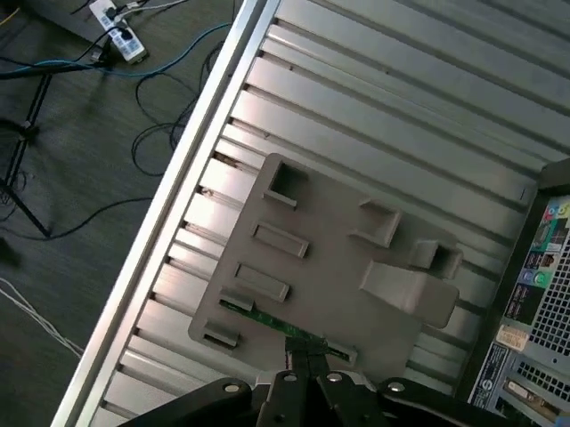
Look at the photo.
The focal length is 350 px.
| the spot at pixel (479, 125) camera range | 0.377 meters |
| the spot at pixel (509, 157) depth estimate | 0.377 meters |
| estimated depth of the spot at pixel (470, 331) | 0.368 meters |
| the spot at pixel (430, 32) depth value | 0.379 meters |
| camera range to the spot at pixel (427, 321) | 0.223 meters |
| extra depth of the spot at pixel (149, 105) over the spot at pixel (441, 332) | 0.837 meters |
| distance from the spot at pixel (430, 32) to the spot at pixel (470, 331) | 0.324 meters |
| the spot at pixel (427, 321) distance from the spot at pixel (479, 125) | 0.256 meters |
